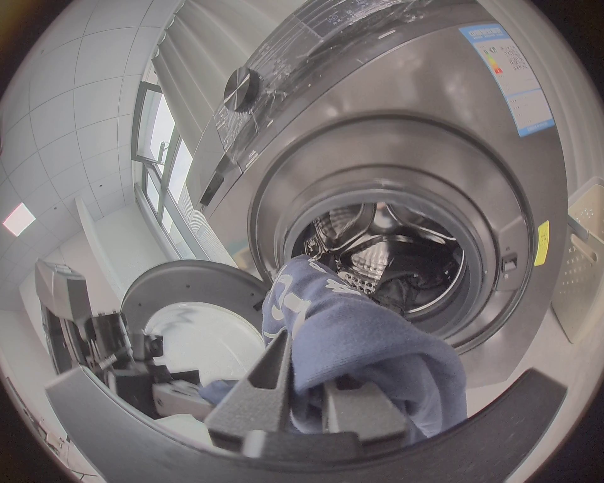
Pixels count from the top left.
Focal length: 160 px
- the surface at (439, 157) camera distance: 111 millimetres
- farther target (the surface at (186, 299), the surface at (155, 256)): The surface at (155, 256)
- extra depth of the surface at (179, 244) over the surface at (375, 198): 2647 millimetres
